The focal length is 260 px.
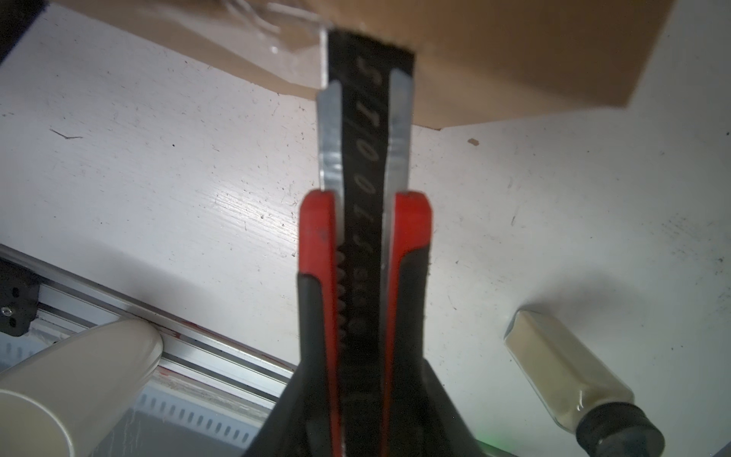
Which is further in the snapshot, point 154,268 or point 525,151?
point 154,268

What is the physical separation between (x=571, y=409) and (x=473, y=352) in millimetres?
96

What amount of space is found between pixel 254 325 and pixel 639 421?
0.981ft

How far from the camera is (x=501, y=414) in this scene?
0.959 ft

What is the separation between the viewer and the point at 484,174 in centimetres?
21.5

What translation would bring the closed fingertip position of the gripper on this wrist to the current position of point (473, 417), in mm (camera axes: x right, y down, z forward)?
(126, 157, 200)

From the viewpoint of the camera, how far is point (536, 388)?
0.207m

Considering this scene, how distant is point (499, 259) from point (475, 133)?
110mm

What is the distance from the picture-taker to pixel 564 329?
229 millimetres

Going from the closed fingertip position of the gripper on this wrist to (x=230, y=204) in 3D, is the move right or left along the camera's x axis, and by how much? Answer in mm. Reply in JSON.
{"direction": "left", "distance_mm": 117}

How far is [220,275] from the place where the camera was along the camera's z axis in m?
0.246

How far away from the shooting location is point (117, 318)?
0.261 m

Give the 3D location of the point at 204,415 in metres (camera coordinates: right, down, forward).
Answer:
(-0.185, 0.207, 0.296)

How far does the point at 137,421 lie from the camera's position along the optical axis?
11.78 inches

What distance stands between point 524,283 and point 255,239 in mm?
255

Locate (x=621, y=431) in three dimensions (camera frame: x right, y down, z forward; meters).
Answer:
(0.154, 0.116, 0.153)

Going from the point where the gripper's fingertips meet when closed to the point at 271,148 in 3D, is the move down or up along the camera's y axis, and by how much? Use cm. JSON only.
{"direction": "up", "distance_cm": 10.9}

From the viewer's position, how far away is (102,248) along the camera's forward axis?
23.9 cm

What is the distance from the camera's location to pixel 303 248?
0.055 meters

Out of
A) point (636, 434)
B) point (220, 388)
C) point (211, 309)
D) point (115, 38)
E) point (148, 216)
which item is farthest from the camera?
point (220, 388)

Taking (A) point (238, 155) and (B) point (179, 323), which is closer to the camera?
(A) point (238, 155)

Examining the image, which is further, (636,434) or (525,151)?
(525,151)

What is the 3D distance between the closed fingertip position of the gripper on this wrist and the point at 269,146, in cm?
17.8

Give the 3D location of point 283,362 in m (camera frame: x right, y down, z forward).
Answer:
(-0.087, 0.139, 0.275)

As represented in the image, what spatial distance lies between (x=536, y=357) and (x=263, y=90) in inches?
11.84

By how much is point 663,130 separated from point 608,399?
0.197 metres

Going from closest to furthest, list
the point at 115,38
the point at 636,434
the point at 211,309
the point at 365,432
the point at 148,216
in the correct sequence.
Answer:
the point at 365,432
the point at 636,434
the point at 115,38
the point at 148,216
the point at 211,309
